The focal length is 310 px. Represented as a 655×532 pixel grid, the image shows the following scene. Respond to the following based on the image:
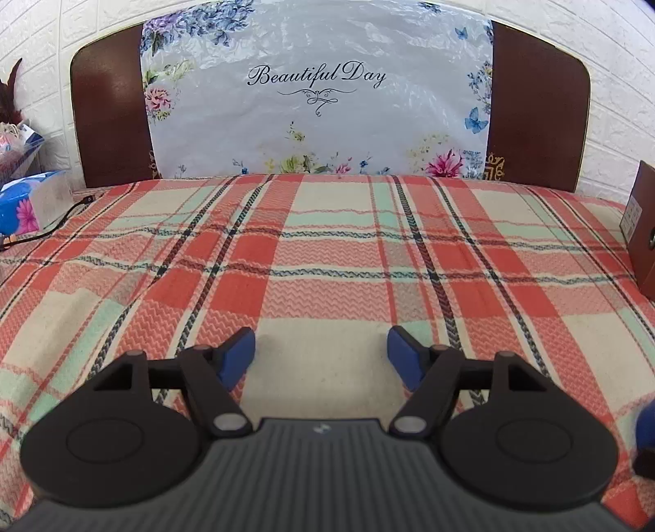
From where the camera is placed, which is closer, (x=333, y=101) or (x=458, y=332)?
(x=458, y=332)

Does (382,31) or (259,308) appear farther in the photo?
(382,31)

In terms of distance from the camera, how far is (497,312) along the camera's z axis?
16.5 centimetres

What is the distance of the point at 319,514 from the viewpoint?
0.129ft

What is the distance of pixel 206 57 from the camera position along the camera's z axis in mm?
296

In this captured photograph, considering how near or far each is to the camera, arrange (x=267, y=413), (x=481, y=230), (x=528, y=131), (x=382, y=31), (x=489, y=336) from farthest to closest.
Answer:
(x=528, y=131)
(x=382, y=31)
(x=481, y=230)
(x=489, y=336)
(x=267, y=413)

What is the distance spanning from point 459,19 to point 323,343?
1.308ft

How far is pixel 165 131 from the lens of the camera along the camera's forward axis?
1.148ft

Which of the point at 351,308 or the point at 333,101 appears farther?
the point at 333,101

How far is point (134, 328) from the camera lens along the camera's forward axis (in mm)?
156

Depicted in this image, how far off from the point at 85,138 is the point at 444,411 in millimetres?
551

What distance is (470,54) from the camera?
0.283 metres

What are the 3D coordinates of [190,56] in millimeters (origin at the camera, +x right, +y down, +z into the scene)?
(-160, -263, 294)

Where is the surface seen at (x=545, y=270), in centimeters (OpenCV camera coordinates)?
(18.3, 0.2, 20.1)

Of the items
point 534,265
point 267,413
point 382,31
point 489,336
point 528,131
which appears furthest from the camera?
point 528,131

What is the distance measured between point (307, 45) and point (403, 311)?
1.030 ft

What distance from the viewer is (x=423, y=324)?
0.161 meters

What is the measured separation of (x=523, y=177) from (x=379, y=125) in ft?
0.764

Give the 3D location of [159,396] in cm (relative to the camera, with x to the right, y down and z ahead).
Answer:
(-7.3, 5.9, 11.9)

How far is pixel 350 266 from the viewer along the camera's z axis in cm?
20.5

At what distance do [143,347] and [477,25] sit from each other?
471mm

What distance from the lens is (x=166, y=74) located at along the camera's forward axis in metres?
0.304

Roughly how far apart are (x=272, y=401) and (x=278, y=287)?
78 millimetres
